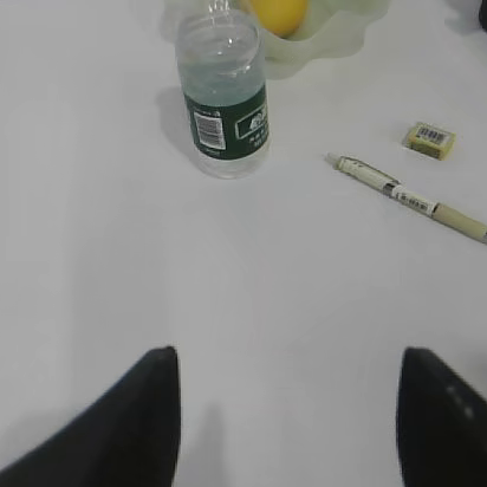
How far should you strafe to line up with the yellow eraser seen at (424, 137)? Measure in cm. Probably 11 cm to the right.
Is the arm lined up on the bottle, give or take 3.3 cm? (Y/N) N
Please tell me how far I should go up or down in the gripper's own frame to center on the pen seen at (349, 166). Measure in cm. It's 4 cm down.
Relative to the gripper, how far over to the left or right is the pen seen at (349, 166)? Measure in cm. Roughly 5 cm to the right.
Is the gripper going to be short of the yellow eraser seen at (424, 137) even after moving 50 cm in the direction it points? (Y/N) N
